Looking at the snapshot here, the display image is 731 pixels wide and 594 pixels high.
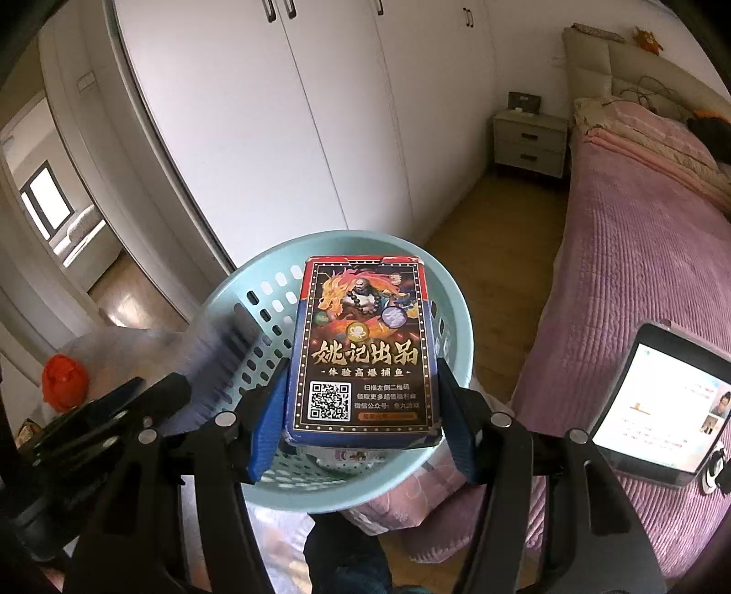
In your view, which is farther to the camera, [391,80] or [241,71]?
[391,80]

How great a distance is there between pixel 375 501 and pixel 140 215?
3.607 ft

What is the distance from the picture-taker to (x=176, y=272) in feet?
3.097

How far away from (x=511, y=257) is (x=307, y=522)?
121.3 cm

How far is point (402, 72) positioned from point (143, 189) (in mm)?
1000

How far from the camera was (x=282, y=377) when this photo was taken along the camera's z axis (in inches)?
4.17

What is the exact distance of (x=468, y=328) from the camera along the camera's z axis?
18.5 centimetres

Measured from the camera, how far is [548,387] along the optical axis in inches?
12.67

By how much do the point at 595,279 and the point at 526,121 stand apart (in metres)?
1.439

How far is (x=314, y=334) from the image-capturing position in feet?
0.398

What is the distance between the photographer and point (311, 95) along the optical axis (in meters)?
0.542

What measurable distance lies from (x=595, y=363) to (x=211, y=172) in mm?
707

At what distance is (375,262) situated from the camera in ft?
0.471

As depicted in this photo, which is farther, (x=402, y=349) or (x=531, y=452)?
(x=402, y=349)

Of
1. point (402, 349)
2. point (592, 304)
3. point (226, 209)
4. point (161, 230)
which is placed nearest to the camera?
point (402, 349)

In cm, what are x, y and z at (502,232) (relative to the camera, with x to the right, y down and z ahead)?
(66.7, -31.4, 122.8)

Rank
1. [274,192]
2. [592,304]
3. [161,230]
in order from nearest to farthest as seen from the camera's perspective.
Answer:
1. [592,304]
2. [274,192]
3. [161,230]

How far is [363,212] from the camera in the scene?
86.5cm

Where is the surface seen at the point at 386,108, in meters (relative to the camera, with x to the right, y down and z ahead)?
(0.069, -0.603, 0.756)

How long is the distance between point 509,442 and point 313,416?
0.072 metres

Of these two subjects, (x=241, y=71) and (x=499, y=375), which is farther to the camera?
(x=499, y=375)

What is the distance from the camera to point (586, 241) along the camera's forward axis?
17.61 inches

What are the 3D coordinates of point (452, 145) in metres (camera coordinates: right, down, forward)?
(0.425, -0.731, 1.172)
